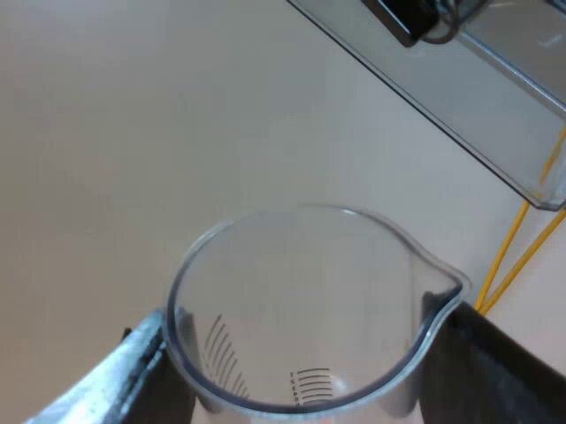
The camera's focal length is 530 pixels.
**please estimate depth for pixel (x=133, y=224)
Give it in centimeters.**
86.7cm

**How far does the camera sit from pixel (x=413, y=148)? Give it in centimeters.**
91.9cm

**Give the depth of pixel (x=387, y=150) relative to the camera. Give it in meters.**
0.917m

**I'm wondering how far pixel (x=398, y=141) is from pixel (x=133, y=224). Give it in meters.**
0.464m

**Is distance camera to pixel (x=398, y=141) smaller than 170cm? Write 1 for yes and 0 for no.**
1

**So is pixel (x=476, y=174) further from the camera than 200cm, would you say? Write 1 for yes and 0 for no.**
0

